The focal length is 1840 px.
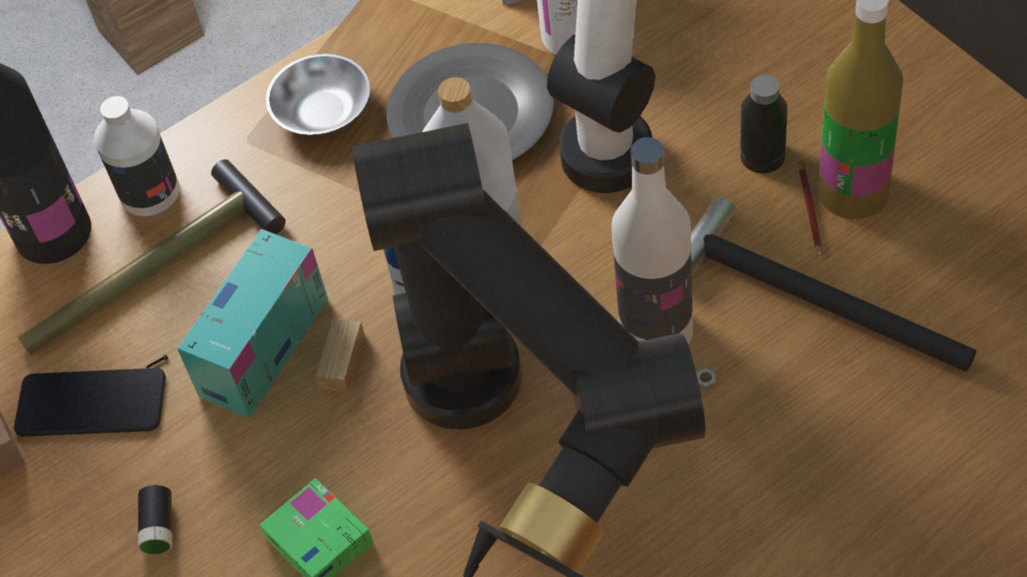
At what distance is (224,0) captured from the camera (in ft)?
11.537

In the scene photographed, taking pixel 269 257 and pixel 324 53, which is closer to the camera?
pixel 269 257

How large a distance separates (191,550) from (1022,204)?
944 mm

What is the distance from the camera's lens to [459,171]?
5.080 ft

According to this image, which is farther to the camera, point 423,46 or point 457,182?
point 423,46

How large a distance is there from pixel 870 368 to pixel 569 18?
1.753ft

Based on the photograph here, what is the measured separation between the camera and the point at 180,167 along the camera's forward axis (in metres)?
2.106

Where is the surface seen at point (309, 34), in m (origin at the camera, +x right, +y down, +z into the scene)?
(-0.382, -0.476, 3.445)

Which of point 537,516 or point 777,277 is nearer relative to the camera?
point 537,516

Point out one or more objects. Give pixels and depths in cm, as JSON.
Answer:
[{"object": "bowl", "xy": [318, 94], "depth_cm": 214.3}, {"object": "bottle", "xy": [135, 159], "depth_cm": 199.0}]

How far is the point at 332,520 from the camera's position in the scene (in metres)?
1.795

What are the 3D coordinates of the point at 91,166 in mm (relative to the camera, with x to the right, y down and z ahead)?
(-760, -220, 3311)

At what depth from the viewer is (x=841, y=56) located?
1827 millimetres

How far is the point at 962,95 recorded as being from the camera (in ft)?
6.761

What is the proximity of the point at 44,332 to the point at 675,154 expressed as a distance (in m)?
0.715

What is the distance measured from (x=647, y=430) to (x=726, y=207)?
465 mm

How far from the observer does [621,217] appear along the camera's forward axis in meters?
1.749

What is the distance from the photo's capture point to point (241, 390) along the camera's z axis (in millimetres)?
1866
